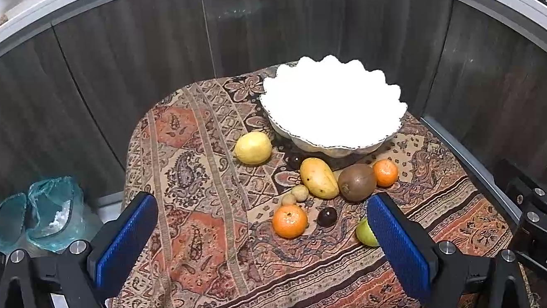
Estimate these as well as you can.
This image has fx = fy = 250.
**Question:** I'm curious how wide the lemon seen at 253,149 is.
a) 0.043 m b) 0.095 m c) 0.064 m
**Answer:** c) 0.064 m

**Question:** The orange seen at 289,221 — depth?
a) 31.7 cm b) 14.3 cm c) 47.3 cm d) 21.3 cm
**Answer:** a) 31.7 cm

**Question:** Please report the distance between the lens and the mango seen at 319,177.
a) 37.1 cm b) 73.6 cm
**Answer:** a) 37.1 cm

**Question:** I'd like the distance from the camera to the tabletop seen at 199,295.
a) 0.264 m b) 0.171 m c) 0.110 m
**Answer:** a) 0.264 m

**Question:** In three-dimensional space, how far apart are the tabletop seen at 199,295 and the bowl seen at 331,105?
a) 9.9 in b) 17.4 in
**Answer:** b) 17.4 in

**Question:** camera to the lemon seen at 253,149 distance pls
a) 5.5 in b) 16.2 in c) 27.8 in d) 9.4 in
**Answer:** b) 16.2 in

